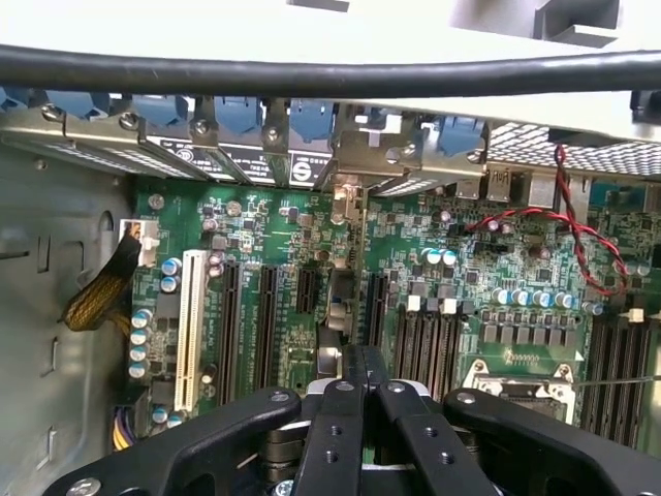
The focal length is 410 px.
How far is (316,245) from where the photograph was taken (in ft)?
0.760

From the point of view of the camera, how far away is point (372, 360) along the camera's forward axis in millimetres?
140

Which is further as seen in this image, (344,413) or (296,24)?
(344,413)

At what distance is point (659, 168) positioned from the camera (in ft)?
0.621

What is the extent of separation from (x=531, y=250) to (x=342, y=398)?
184mm

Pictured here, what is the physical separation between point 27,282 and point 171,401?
0.107 meters

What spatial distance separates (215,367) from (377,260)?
0.360 feet

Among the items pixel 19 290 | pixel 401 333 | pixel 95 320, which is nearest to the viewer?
pixel 19 290

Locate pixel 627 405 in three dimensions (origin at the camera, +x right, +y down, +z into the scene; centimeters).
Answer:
(18.9, 9.7, 25.5)

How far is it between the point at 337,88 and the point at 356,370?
8.8cm

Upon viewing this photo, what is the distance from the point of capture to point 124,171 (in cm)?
19.8

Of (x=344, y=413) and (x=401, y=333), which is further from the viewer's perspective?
(x=401, y=333)

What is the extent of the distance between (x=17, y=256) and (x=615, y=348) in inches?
12.27

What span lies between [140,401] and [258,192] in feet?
0.421

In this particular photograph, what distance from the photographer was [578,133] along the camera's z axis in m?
0.097

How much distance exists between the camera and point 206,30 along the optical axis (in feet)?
0.240

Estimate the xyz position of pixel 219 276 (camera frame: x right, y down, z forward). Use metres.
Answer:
(-0.061, 0.013, 0.225)

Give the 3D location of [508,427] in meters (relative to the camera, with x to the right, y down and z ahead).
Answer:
(0.042, 0.041, 0.094)

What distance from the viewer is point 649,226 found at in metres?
0.251

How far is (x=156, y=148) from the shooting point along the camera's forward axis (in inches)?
5.05

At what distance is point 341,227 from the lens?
23.2cm

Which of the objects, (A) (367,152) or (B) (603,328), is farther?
(B) (603,328)

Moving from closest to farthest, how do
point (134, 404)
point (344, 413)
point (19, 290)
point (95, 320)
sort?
point (344, 413)
point (19, 290)
point (95, 320)
point (134, 404)
